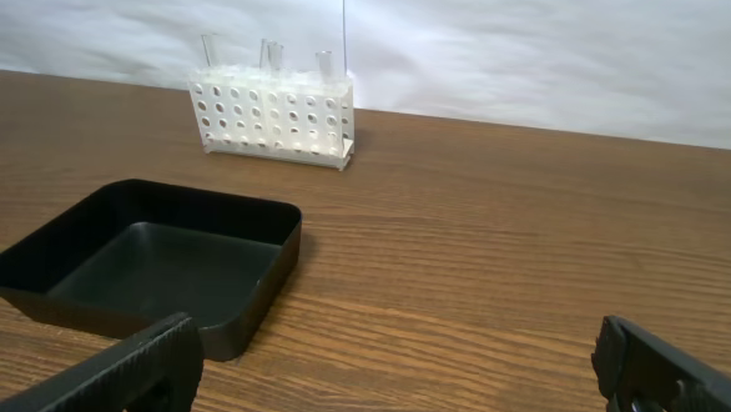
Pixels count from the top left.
Input: Bucketing x into two bins where bin 0 is the left half, which does the black tray seen at (156,250) fall in, column 1 or column 0?
Output: Column 0
Input: If someone blew on the black tray seen at (156,250) from the side facing away from the middle of the photo, which way would it drift in the image, left or right?
Output: Right
